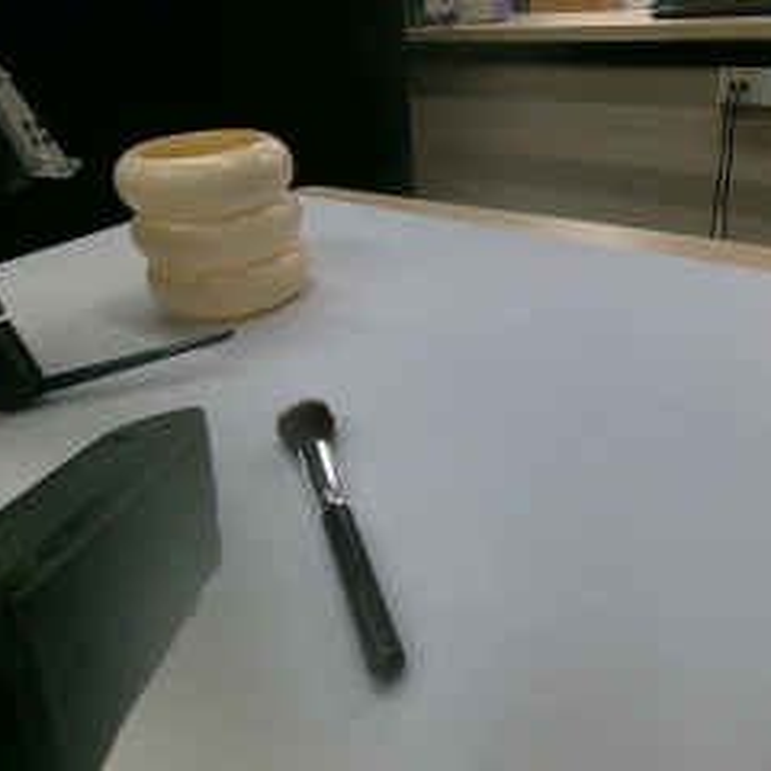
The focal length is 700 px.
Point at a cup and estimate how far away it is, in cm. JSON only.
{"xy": [210, 226], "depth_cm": 39.8}
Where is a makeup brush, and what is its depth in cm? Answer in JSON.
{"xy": [342, 541], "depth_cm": 24.4}
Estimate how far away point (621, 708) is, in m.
0.193
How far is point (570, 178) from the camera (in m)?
1.632
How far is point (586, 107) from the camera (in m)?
1.539
